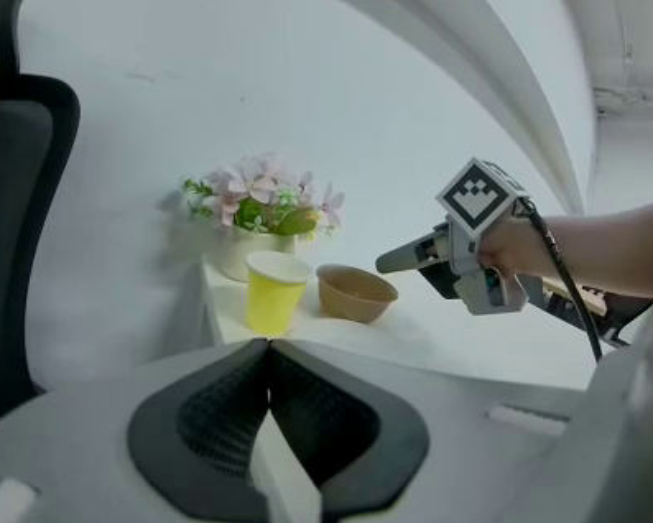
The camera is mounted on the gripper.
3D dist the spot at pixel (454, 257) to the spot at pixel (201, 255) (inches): 15.0
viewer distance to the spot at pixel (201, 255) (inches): 15.8
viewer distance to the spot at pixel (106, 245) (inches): 12.2
